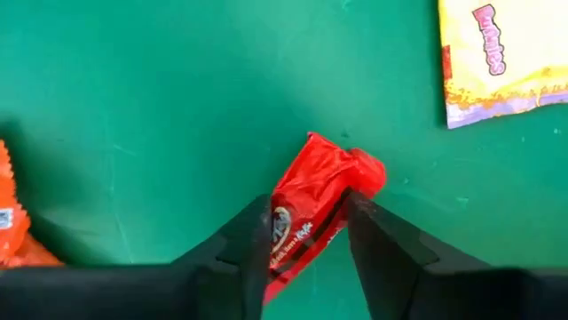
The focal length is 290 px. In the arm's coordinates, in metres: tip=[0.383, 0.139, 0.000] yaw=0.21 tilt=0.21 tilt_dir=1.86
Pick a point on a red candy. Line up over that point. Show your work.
Red candy: pixel (319, 192)
Spot straight below the gripper: (310, 207)
Error right in the image ≈ 0.003 m
Error up in the image ≈ 0.009 m
Image right, in the arm's axes = (cos(yaw), sin(yaw)) = (cos(0.21), sin(0.21)) = (0.978, 0.208)
Image up, in the arm's axes = (-sin(yaw), cos(yaw)) = (-0.208, 0.978)
Move = error right × image right + error up × image up = 0.003 × (0.978, 0.208) + 0.009 × (-0.208, 0.978) = (0.001, 0.009) m
Goal = tip + move = (0.383, 0.139) + (0.001, 0.009) = (0.384, 0.148) m
Length of the move = √(0.001² + 0.009²) = 0.009 m
Lined up already (within 0.02 m)? 0.009 < 0.02, so yes
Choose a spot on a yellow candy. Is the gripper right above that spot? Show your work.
Yellow candy: pixel (506, 53)
Spot straight below the gripper: (310, 207)
Error right in the image ≈ 0.067 m
Error up in the image ≈ 0.056 m
Image right, in the arm's axes = (cos(yaw), sin(yaw)) = (cos(0.21), sin(0.21)) = (0.978, 0.208)
Image up, in the arm's axes = (-sin(yaw), cos(yaw)) = (-0.208, 0.978)
Move = error right × image right + error up × image up = 0.067 × (0.978, 0.208) + 0.056 × (-0.208, 0.978) = (0.054, 0.069) m
Goal = tip + move = (0.383, 0.139) + (0.054, 0.069) = (0.437, 0.208) m
Length of the move = √(0.054² + 0.069²) = 0.088 m
Lined up (within 0.02 m)? 0.088 ≥ 0.02, so no
